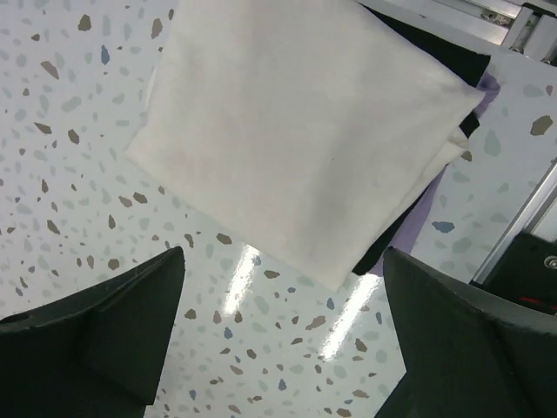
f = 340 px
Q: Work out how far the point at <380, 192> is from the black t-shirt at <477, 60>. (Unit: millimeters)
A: About 127 millimeters, straight-line.
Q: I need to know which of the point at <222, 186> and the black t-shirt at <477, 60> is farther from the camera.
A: The farther one is the point at <222, 186>.
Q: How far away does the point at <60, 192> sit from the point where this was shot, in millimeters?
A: About 454 millimeters.
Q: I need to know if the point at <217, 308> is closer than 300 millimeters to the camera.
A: no
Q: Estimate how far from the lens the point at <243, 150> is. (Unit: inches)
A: Looks like 12.3 inches.
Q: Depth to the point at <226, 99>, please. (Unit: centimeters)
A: About 30.3 centimeters from the camera.
